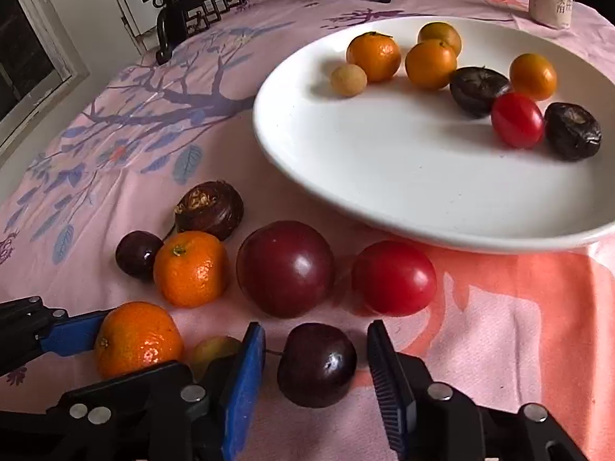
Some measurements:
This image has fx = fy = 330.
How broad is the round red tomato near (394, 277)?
Approx. 3.2cm.

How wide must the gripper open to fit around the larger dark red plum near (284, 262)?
Approx. 3.8cm.

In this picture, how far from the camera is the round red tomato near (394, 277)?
Approx. 11.4cm.

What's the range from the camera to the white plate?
Approx. 17.1cm.

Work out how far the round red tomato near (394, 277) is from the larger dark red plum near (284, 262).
Approx. 3.9cm.

